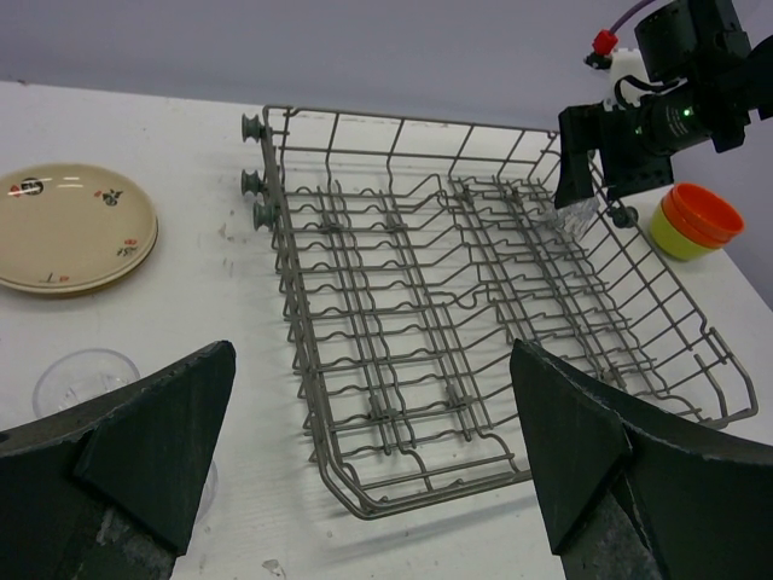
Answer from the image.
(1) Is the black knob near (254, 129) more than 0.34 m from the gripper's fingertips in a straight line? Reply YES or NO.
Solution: YES
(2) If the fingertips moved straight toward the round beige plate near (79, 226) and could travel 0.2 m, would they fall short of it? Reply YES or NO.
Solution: YES
